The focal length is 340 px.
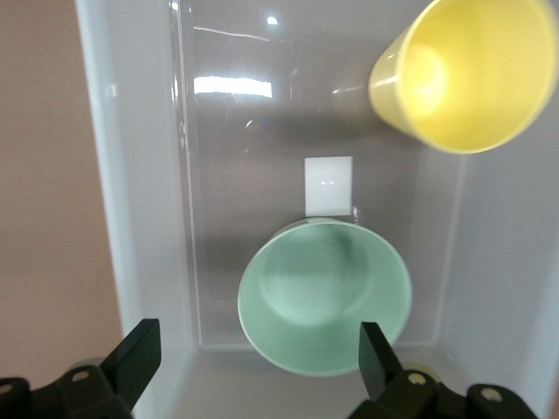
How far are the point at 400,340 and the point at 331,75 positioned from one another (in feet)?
0.759

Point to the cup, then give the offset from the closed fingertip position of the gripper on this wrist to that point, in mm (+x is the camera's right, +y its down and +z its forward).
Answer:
(462, 73), offset (129, -154, 57)

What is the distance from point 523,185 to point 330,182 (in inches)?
5.64

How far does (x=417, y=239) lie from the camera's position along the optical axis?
0.275 m

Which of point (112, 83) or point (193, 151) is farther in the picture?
point (193, 151)

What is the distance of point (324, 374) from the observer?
0.249 m

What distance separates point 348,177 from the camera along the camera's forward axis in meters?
0.258

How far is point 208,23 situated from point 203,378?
0.264 meters

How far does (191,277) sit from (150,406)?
9.8 cm

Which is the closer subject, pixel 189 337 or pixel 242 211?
pixel 242 211

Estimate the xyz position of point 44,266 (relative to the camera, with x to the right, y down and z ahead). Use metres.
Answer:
(-0.191, 0.043, 0.268)

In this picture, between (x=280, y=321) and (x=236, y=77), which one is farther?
(x=280, y=321)

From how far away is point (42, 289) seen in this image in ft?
0.897

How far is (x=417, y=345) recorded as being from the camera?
0.995ft

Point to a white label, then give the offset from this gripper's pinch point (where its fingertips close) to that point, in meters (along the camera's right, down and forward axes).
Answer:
(327, 186), offset (0.045, -0.083, 0.095)

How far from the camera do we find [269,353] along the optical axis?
0.246 metres

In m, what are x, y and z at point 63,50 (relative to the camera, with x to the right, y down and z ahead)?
(-0.148, -0.110, 0.227)

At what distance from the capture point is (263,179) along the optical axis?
256 millimetres

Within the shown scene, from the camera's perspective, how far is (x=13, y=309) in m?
0.277

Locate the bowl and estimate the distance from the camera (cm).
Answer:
(326, 294), 28.5 cm
